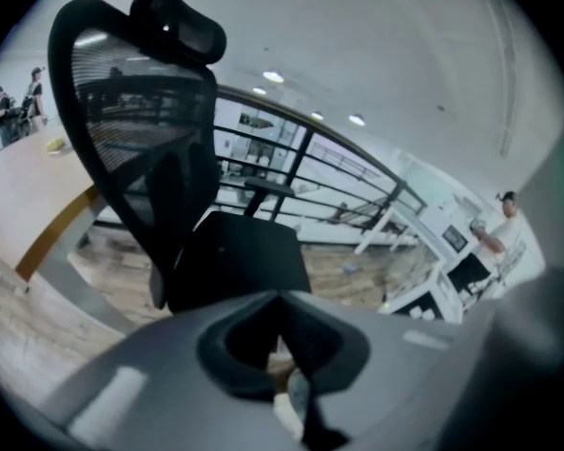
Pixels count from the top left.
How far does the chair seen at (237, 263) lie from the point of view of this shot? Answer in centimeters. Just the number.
47.9
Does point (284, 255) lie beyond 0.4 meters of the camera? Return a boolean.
true
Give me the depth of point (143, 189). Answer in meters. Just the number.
0.168
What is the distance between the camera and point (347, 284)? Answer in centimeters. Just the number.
123.1
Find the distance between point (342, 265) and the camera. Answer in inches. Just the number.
55.4
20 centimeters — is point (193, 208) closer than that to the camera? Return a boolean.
false
